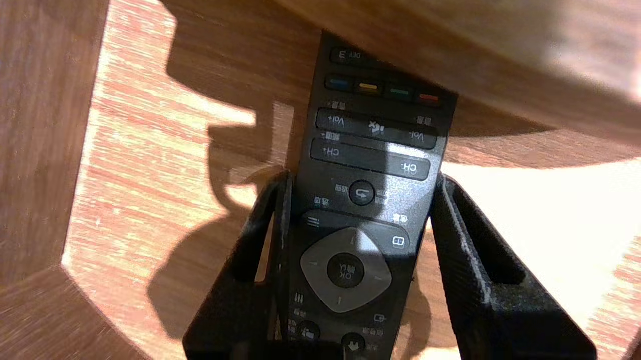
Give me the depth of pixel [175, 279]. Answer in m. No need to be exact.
0.14 metres
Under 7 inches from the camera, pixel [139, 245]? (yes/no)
yes
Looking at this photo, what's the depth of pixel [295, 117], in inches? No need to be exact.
5 inches
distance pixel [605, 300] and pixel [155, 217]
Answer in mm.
195 millimetres
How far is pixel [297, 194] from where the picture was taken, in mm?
87 millimetres
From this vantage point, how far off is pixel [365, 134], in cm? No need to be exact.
8 centimetres
